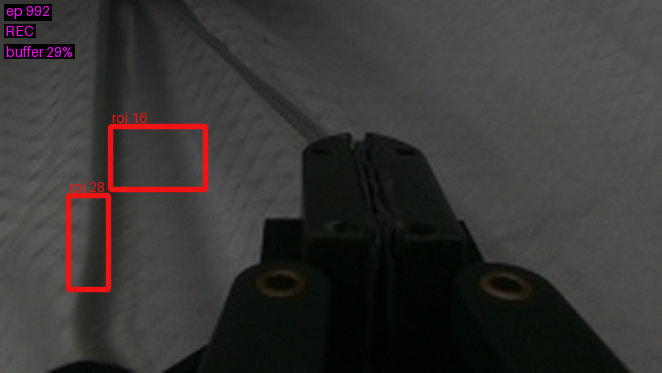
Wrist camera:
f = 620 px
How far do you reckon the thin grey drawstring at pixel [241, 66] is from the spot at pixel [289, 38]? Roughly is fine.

2 cm

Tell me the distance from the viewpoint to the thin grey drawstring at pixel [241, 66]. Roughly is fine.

16 cm

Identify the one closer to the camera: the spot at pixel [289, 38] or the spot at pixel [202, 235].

the spot at pixel [202, 235]

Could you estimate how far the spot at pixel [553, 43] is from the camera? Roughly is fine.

16 cm

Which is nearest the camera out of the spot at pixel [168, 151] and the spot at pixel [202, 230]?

the spot at pixel [202, 230]

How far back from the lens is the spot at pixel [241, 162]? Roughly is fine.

15 cm

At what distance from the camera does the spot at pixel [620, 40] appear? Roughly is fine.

16 cm

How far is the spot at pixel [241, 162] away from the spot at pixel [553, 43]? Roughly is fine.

9 cm

